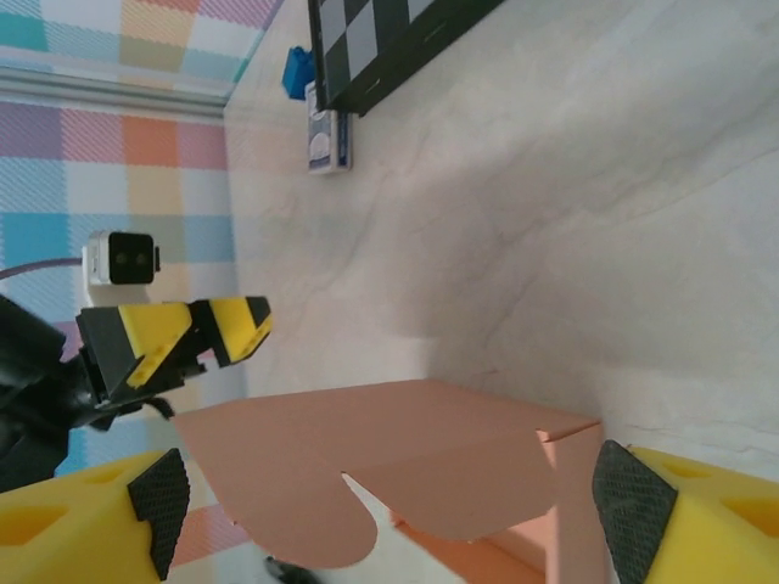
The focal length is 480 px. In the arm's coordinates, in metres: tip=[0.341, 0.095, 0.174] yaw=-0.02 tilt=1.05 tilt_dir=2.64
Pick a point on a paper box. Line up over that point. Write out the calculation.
Paper box: pixel (491, 471)
Going straight down, the gripper lands at: (752, 371)
Offset right in the picture ≈ -0.058 m
Offset up in the picture ≈ -0.039 m
Picture right, in the arm's axes = (cos(yaw), sin(yaw)) = (cos(-0.02), sin(-0.02)) = (1.000, -0.020)
Picture up, in the arm's axes = (-sin(yaw), cos(yaw)) = (0.020, 1.000)
Move = offset right · picture right + offset up · picture up = -0.058 · (1.000, -0.020) + (-0.039) · (0.020, 1.000) = (-0.059, -0.038) m
Target = tip + move = (0.341, 0.095) + (-0.059, -0.038) = (0.282, 0.057) m
Distance to move = √((-0.059)² + (-0.038)²) = 0.070 m
Lined up already (within 0.02 m)? 0.070 ≥ 0.02, so no
